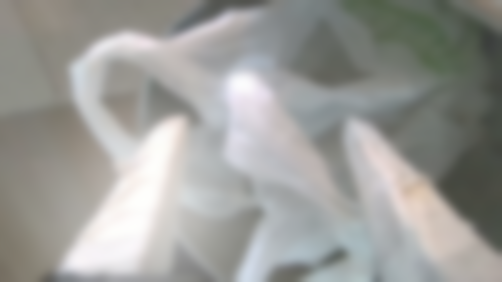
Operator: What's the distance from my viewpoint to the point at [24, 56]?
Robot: Around 0.646 meters.
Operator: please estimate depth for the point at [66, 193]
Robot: Around 0.867 meters.
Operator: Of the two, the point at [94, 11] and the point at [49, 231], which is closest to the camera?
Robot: The point at [94, 11].
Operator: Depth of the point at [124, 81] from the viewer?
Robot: Around 0.607 meters.
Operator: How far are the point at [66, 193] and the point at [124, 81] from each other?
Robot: Around 0.466 meters.
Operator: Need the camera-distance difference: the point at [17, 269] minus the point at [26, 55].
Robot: Around 0.611 meters.
